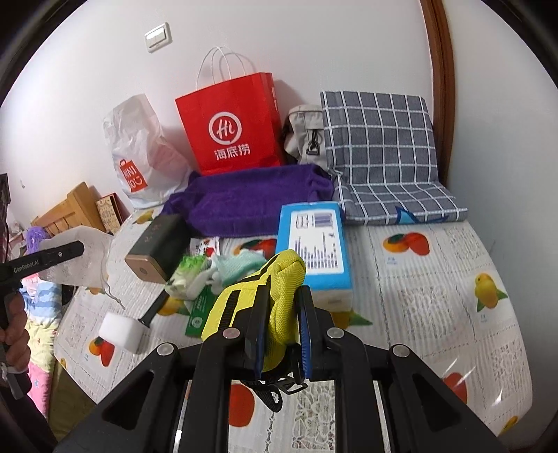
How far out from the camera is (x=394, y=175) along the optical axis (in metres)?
0.415

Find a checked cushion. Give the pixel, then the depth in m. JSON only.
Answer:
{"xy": [379, 145], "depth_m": 0.395}

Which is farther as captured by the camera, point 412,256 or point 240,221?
point 240,221

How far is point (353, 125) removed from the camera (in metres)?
0.378

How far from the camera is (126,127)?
1.232 ft

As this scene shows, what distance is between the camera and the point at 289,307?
98mm

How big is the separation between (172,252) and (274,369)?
32.1 cm

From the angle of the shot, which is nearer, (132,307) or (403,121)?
(132,307)

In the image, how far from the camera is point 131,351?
229 mm

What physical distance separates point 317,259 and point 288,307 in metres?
0.150

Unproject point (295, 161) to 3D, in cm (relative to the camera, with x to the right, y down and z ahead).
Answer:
(3.3, -20.0, 54.6)

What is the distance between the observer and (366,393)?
0.045 meters

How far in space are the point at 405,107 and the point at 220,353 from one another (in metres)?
0.535

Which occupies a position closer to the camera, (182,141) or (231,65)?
(231,65)

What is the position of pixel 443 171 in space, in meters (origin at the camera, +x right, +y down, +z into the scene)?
(0.505, -0.206, 0.520)

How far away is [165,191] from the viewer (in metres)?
0.521

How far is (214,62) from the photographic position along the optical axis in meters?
0.429

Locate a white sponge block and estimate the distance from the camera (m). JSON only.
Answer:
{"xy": [119, 328], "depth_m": 0.245}

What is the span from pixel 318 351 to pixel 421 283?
25.7cm
